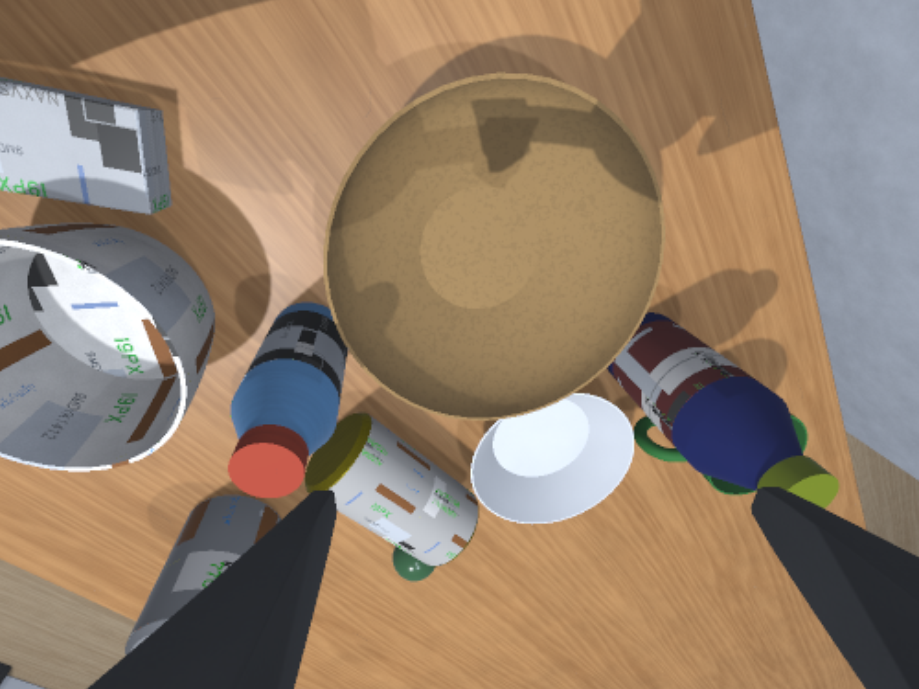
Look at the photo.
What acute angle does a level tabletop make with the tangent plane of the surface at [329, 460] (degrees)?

90 deg.

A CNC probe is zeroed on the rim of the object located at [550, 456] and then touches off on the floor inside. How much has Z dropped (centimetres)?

3 cm.

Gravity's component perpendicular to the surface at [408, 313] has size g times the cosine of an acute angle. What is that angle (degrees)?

39 deg.

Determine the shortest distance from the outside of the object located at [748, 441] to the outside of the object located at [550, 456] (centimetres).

1 cm.

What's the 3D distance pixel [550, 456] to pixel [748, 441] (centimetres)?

17 cm.

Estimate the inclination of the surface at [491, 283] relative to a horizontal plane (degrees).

0 deg.

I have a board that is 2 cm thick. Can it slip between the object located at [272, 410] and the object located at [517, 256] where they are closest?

No.

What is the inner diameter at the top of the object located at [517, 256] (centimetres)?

18 cm.

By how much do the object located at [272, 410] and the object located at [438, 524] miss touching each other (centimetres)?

3 cm.

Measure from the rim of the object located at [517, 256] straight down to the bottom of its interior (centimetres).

6 cm.

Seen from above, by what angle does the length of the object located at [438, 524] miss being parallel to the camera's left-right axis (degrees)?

49 deg.

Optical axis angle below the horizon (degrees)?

63 deg.

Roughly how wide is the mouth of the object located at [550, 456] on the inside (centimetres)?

12 cm.

